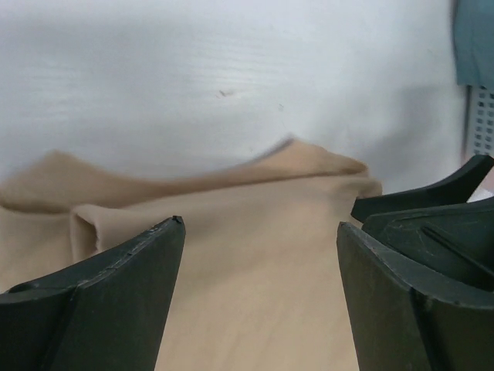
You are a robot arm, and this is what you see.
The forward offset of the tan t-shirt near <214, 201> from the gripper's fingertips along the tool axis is 5.1 centimeters.
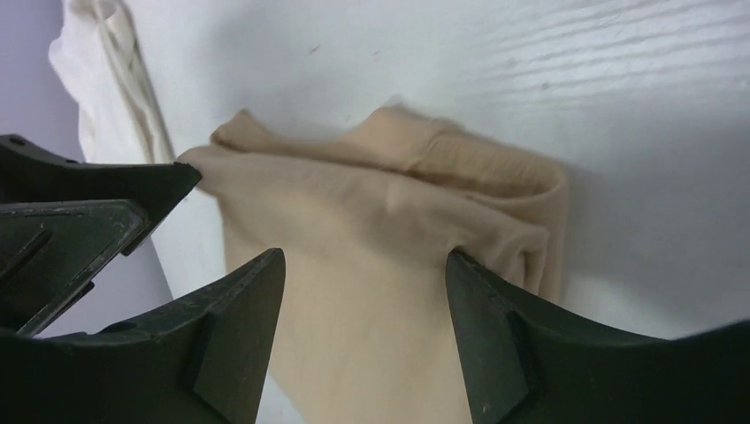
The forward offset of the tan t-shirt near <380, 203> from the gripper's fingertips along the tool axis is 3.0 centimeters.
